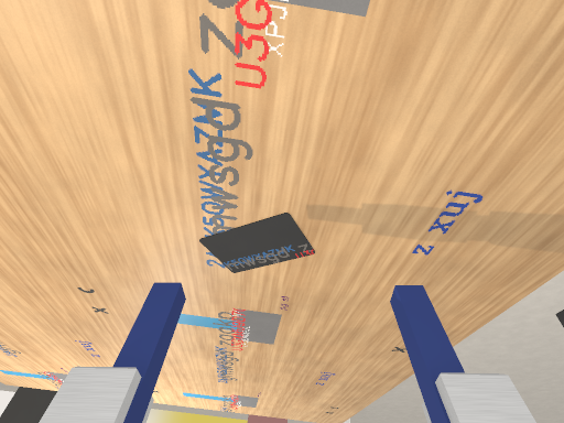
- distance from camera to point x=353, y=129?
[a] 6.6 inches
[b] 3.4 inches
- a
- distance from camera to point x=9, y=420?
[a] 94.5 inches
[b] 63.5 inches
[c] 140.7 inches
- b
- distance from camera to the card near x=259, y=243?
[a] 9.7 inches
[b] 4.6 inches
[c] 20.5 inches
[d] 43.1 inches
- a
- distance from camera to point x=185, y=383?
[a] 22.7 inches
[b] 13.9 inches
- a
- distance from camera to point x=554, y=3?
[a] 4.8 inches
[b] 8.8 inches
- a
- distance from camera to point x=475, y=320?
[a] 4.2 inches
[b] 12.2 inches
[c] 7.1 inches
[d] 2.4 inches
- b
